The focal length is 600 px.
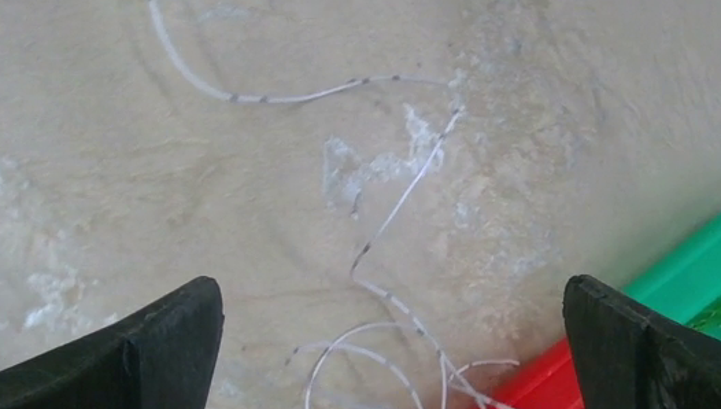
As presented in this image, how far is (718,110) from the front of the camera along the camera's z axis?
30.8 centimetres

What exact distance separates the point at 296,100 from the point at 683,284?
0.196 metres

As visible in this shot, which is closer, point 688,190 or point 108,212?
point 108,212

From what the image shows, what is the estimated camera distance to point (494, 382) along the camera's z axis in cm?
29.4

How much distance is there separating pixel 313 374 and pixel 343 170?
0.304ft

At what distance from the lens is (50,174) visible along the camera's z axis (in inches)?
9.21

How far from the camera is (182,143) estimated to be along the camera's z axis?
24.4cm

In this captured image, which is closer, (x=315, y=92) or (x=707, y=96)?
(x=315, y=92)

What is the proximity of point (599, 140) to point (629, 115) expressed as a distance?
0.070 feet

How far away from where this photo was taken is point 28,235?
0.235 m

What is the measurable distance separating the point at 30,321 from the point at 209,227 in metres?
0.077

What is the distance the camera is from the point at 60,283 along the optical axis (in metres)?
0.240

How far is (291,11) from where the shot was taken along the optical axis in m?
0.248

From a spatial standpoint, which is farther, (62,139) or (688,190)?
(688,190)

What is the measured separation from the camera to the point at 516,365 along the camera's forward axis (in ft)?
0.971

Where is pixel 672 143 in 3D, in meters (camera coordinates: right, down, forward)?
(0.164, -0.032, 0.303)

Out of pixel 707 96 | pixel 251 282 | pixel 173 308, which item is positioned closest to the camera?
pixel 173 308

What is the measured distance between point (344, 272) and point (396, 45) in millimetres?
102

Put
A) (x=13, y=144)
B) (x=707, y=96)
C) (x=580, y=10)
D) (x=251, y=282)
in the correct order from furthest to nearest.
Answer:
(x=707, y=96), (x=580, y=10), (x=251, y=282), (x=13, y=144)

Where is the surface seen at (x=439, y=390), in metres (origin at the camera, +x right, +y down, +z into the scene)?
(0.039, 0.091, 0.287)

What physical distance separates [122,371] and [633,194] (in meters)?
0.274

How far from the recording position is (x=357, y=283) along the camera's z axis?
270 millimetres

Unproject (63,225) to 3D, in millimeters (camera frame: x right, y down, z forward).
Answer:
(-115, 8, 237)
